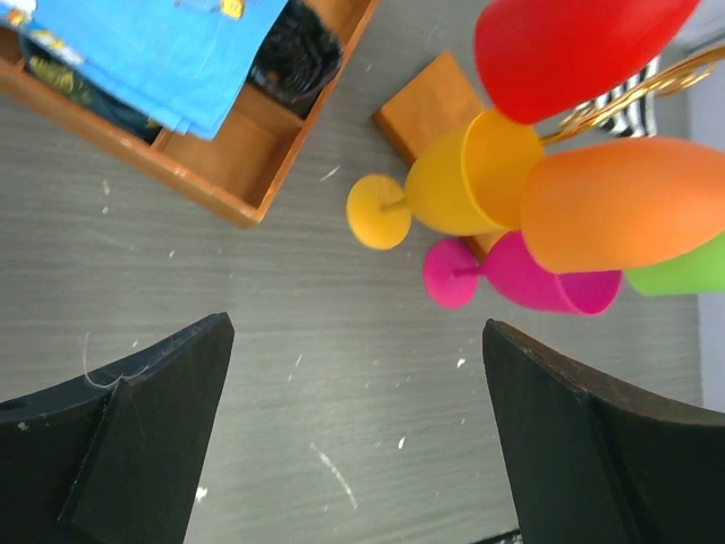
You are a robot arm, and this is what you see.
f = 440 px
### I need the depth offset of the spot at pixel 117,188 relative to the spot at pixel 561,272, please. [millimetres]
67

### the depth at the spot at pixel 417,360 in millimetres?
452

### What is the distance between the camera and the spot at pixel 162,39 in millimetres?
291

